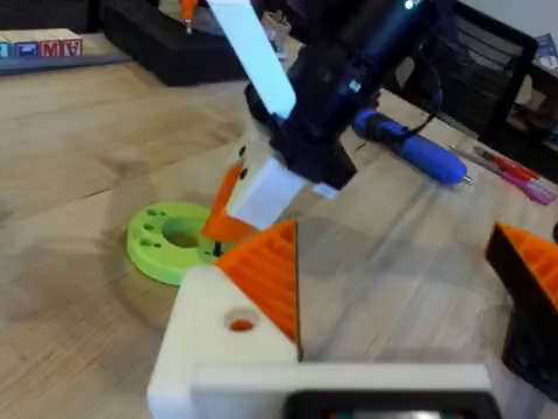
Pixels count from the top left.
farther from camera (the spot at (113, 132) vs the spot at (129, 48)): the spot at (129, 48)
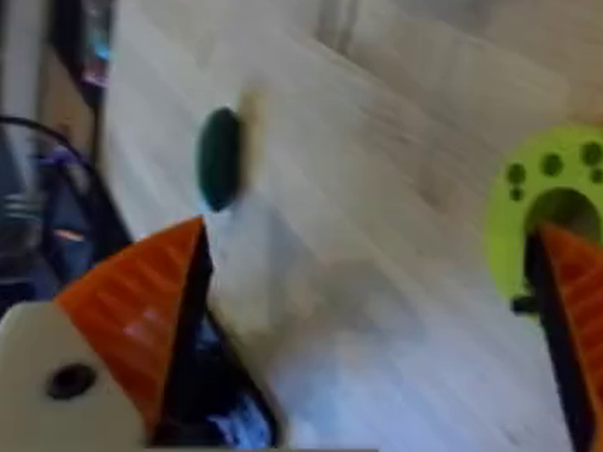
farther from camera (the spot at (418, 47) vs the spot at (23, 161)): the spot at (23, 161)
